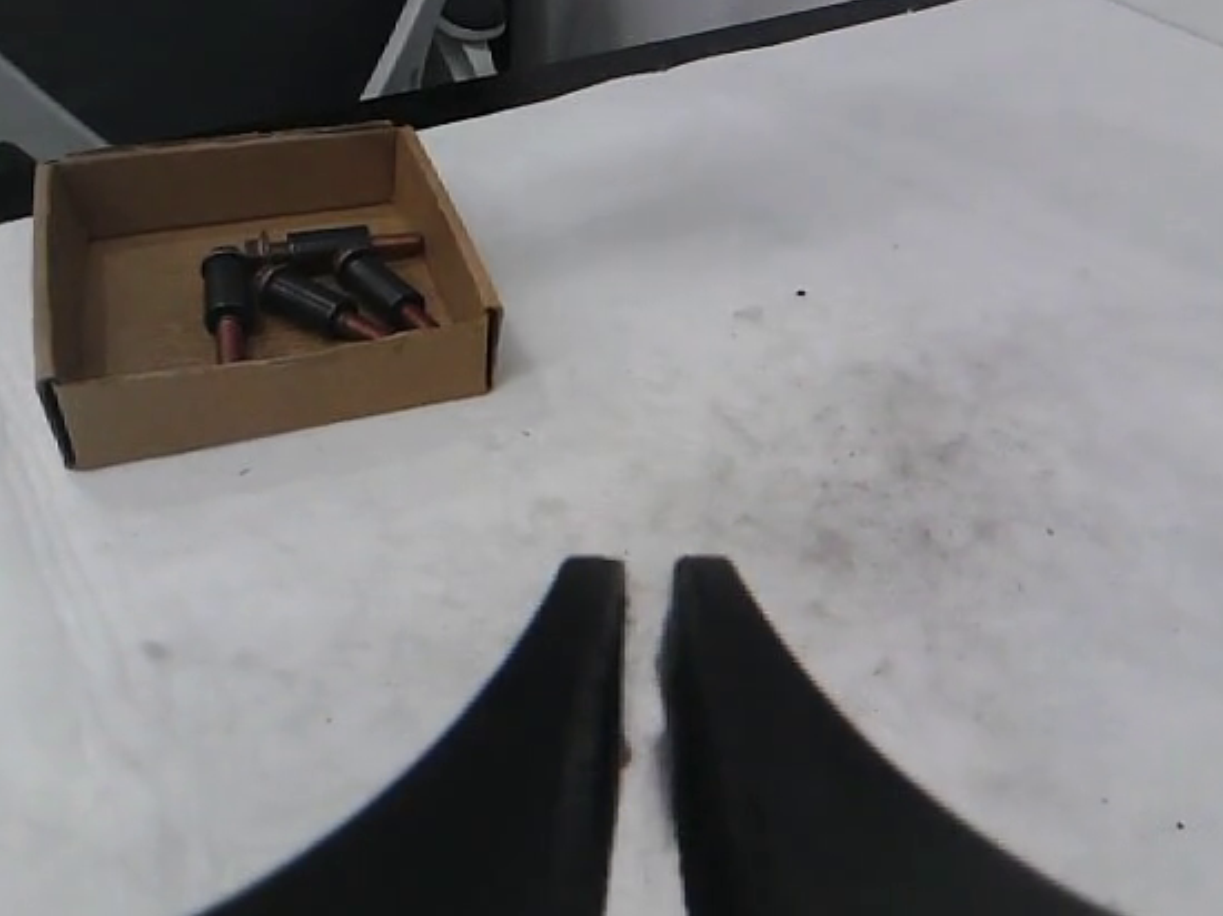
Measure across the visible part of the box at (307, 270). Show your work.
Actual size ≈ 15.3 cm
Edge pixels: (36, 320), (469, 241)
Size in pixels = √((469 - 36)² + (320 - 241)²) = 440 px
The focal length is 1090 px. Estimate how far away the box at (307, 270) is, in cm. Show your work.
Depth = focal length · actual size / size in pixels = 1090 · 15.3 / 440 = 37.9 cm
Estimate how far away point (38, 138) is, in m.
0.702
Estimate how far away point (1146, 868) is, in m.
0.294
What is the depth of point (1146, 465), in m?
0.422
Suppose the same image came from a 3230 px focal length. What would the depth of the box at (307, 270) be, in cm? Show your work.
Depth = focal length · actual size / size in pixels = 3230 · 15.3 / 440 = 112.3 cm
